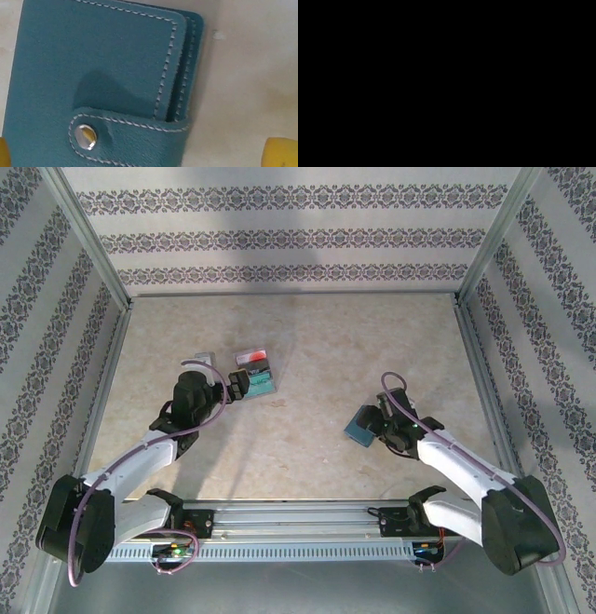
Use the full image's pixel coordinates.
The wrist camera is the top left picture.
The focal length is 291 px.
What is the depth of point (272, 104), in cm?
10.9
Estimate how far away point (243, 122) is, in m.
0.113
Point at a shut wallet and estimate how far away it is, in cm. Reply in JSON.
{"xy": [91, 70], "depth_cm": 11.2}
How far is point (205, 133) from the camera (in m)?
0.118
